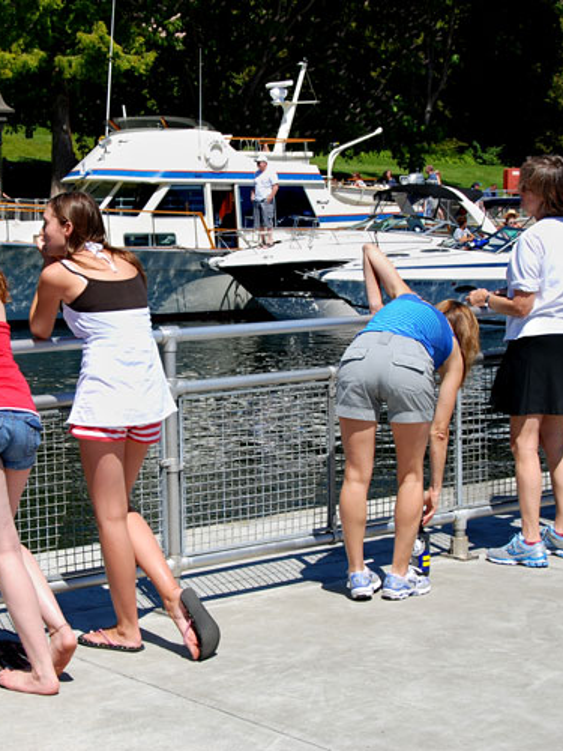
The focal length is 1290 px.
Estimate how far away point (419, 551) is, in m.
5.824
